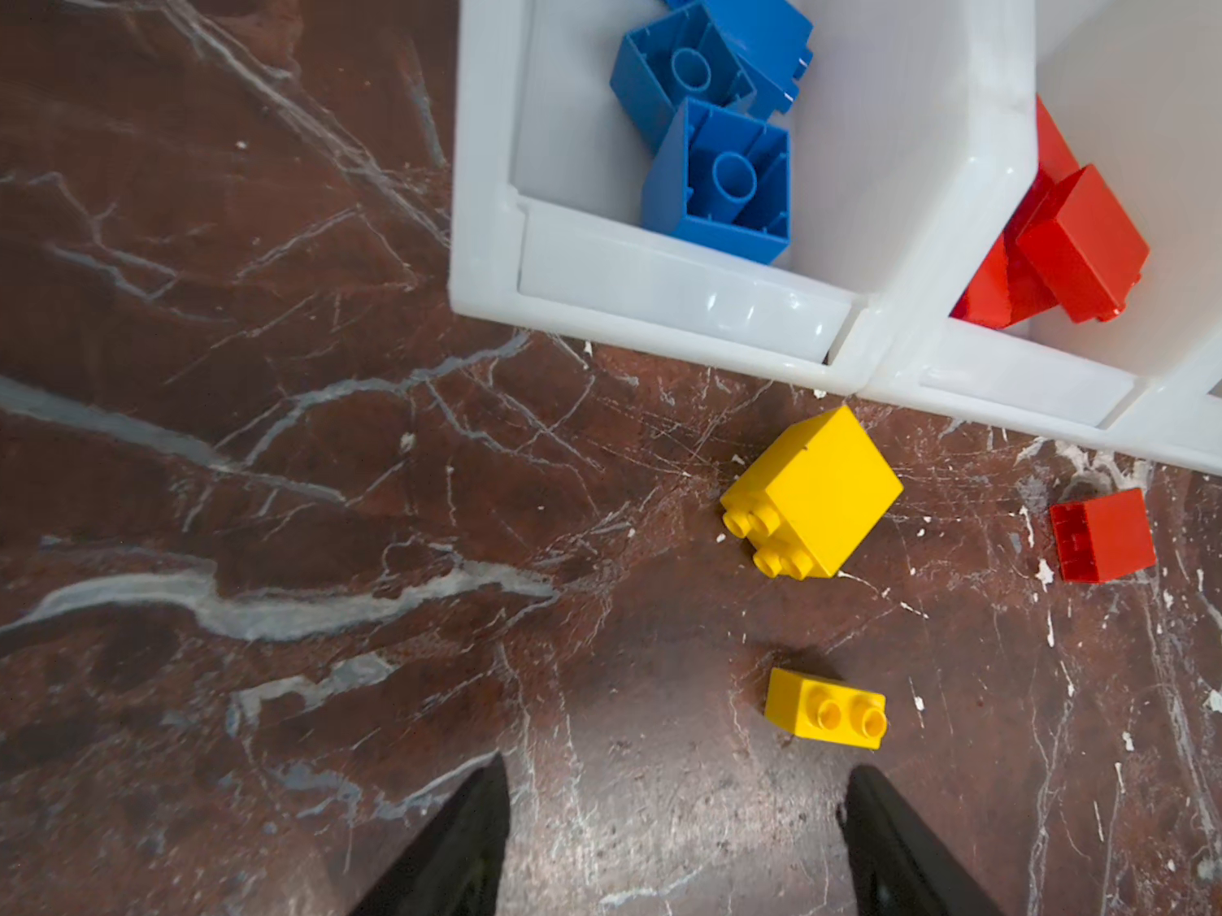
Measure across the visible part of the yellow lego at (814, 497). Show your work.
Physical size ≈ 5.1 cm
Opposite edges: (753, 560), (871, 440)
Size in the image = √((871 - 753)² + (560 - 440)²) = 168 px
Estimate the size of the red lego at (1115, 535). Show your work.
Physical size ≈ 4.1 cm
Opposite edges: (1058, 548), (1150, 528)
Size in the image = √((1150 - 1058)² + (548 - 528)²) = 94 px
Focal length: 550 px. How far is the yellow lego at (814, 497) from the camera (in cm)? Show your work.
Distance = focal length × physical size / size in the image = 550 × 5.1 / 168 = 16.7 cm
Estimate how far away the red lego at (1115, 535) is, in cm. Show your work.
Distance = focal length × physical size / size in the image = 550 × 4.1 / 94 = 24.0 cm
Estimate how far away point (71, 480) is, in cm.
12.7
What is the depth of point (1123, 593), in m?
0.25
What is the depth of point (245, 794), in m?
0.13
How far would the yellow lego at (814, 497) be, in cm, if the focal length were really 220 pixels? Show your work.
Distance = focal length × physical size / size in the image = 220 × 5.1 / 168 = 6.7 cm
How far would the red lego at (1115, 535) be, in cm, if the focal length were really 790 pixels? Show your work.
Distance = focal length × physical size / size in the image = 790 × 4.1 / 94 = 34.5 cm
